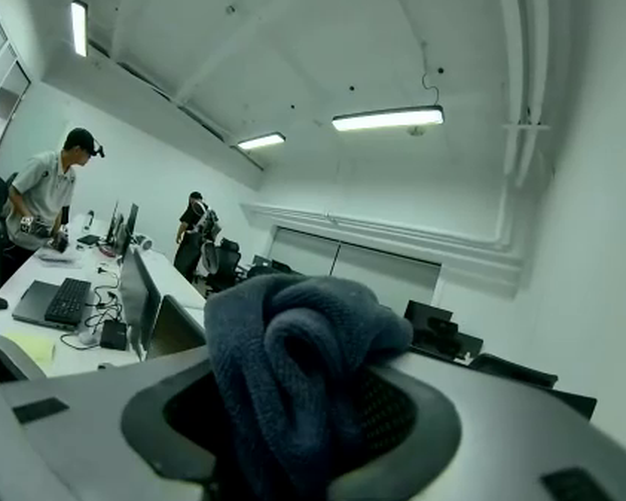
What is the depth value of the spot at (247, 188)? Looks like 519.1 centimeters.
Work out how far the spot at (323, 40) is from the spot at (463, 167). They're about 231.9 centimeters apart.
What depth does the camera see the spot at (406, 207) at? That's 304.6 centimeters.
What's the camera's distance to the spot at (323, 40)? Its depth is about 175.3 centimeters.
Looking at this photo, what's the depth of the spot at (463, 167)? 258.1 centimeters or so.
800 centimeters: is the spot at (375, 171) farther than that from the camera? No.
